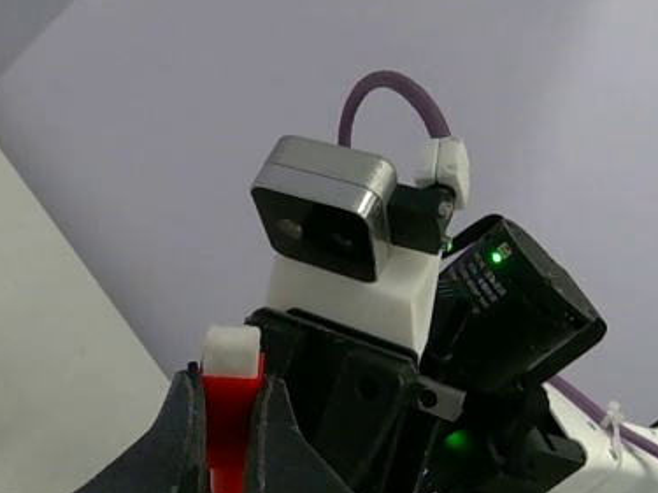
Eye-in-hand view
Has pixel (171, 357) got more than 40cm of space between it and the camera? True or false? True
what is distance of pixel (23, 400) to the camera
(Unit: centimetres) Approximately 60.8cm.
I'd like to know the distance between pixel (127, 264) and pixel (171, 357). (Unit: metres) Straight line: 0.136m.
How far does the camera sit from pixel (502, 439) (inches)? It's roughly 12.6in from the lens.
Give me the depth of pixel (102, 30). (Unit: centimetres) 86.2cm from the camera.
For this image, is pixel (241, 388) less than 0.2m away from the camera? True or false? True
